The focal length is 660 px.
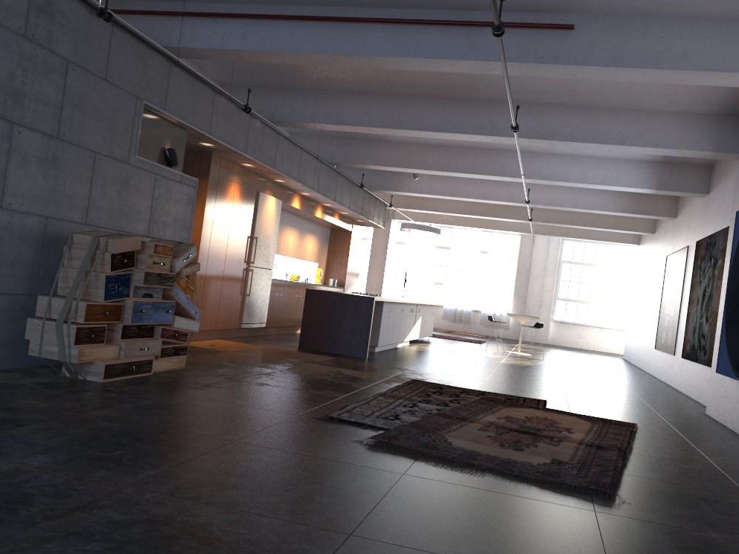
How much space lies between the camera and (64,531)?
8.31ft

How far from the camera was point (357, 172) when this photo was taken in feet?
52.4

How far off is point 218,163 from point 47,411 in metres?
5.83

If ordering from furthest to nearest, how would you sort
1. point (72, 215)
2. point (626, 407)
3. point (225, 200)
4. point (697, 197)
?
1. point (697, 197)
2. point (225, 200)
3. point (626, 407)
4. point (72, 215)

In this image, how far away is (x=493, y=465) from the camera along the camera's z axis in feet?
14.1

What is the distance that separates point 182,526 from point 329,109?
26.7ft

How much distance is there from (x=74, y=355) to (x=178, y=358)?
1.48m

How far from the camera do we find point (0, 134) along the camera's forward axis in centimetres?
534

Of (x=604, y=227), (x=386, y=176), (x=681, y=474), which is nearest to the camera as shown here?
(x=681, y=474)

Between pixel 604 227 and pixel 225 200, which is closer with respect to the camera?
pixel 225 200

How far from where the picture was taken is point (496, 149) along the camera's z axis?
12214 millimetres

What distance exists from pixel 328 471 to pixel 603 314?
67.5ft

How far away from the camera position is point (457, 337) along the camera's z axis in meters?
19.8

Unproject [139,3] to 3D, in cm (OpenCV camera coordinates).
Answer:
(-260, -309, 761)

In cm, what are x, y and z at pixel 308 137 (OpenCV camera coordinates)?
(-121, -276, 1320)

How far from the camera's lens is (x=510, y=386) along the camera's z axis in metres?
8.97

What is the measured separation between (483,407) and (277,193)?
647 cm

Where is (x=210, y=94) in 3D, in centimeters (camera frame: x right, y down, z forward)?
(-197, -225, 827)

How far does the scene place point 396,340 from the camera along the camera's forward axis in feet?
41.8

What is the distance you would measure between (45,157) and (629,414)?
264 inches

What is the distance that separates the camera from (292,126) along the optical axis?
34.3 feet

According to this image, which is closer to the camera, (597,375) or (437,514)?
(437,514)

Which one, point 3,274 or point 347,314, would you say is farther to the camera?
point 347,314
